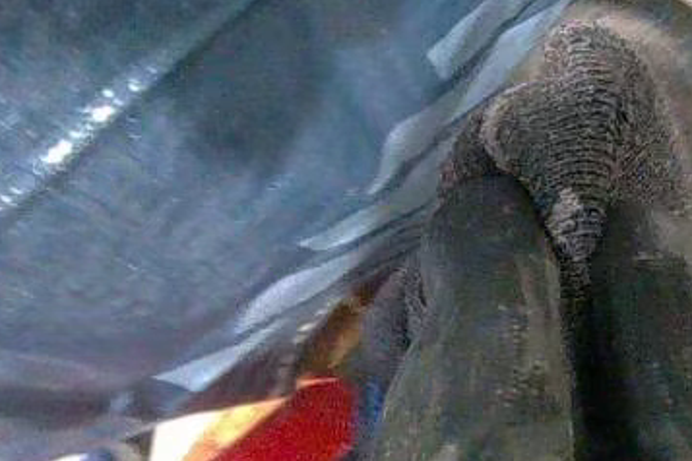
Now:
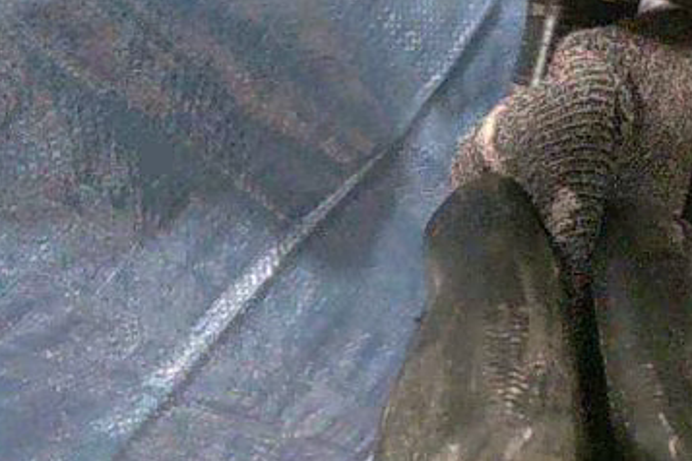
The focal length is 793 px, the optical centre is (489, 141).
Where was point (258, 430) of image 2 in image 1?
[145, 242]
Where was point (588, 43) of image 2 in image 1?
on the gripper
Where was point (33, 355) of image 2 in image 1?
out of view
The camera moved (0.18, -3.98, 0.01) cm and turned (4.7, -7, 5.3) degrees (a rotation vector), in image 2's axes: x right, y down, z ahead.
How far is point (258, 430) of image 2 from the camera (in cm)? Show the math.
Same point in image 1: (145, 242)
Lens distortion: small
Without the rotation = (145, 242) rotated by (-4.7, 7, -5.3) degrees = (264, 329)
Parallax in y = 329 - 430 = -101 px
Pixels from centre = 329 - 141 = 188 px
Depth = (focal length × move down - pixels from centre × move ahead) / parallax = (793 × (-3.98) - 188 × 0.01) / (-101) = (-3156.14 - 1.88) / (-101) = -3158.02 / (-101) = 31.3 cm
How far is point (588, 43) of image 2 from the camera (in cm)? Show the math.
Same point in image 1: it moves with the camera, so can't triangulate
Depth by eye ≈ 10.5 cm
